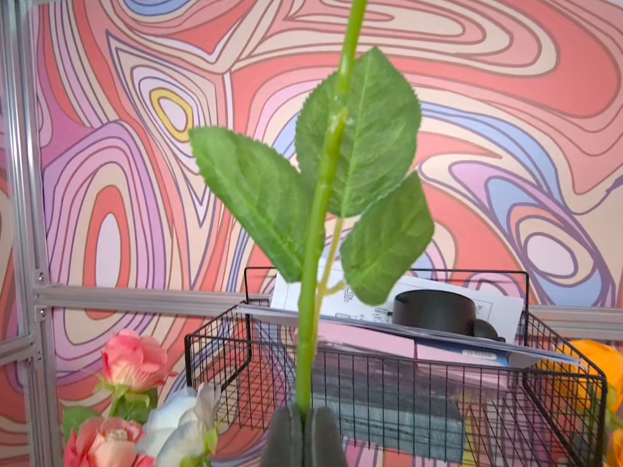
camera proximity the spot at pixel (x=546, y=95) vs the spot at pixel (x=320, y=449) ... The spot at pixel (x=320, y=449).
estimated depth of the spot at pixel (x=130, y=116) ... 564 millimetres.
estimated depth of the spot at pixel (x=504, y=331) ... 381 millimetres.
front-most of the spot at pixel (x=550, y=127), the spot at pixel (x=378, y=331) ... The spot at pixel (x=378, y=331).
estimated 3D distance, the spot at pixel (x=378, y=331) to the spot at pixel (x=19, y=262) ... 660 millimetres.
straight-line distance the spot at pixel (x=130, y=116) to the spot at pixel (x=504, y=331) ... 641 millimetres.
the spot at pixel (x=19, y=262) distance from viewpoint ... 586 millimetres.
